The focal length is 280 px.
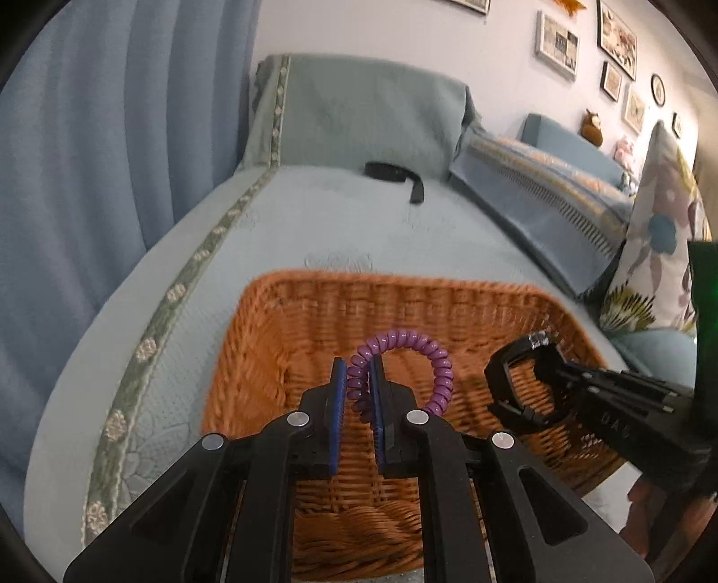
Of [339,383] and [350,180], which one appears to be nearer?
[339,383]

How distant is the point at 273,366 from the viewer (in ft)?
0.611

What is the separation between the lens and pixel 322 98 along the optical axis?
0.767 meters

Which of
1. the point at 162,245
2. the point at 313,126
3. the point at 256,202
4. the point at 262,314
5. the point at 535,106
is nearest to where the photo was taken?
the point at 262,314

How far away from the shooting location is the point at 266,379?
0.169 meters

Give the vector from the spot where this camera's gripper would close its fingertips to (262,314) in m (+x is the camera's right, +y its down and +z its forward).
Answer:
(-0.066, -0.023, 0.052)

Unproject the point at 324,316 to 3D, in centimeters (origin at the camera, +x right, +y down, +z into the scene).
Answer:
(-2.7, 1.6, 21.6)

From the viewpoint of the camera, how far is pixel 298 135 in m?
0.813

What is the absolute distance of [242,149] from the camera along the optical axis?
83.4 cm

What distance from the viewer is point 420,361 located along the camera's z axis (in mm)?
223

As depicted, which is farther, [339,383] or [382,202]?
[382,202]

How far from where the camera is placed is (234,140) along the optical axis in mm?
778

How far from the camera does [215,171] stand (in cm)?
68.6

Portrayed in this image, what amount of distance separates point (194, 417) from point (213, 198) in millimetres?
551

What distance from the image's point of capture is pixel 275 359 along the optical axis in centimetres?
19.2

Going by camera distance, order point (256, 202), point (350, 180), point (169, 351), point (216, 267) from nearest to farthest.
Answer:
point (169, 351)
point (216, 267)
point (256, 202)
point (350, 180)

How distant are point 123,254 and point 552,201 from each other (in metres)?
0.869

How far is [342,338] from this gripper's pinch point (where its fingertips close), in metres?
0.093

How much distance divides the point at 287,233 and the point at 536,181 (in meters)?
0.589

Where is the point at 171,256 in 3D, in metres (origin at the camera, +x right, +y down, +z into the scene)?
(-0.276, -0.059, 0.337)

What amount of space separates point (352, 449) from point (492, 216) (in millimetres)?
715

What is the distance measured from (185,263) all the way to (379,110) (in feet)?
2.746

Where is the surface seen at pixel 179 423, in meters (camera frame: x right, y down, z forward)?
(-0.133, 0.094, 0.158)

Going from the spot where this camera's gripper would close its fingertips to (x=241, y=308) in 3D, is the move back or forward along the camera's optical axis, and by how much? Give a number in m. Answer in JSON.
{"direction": "forward", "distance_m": 0.038}

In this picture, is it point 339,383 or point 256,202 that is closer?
point 339,383

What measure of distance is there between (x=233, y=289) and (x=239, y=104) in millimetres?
873

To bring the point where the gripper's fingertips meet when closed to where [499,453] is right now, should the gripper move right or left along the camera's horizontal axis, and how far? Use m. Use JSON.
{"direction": "right", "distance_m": 0.036}
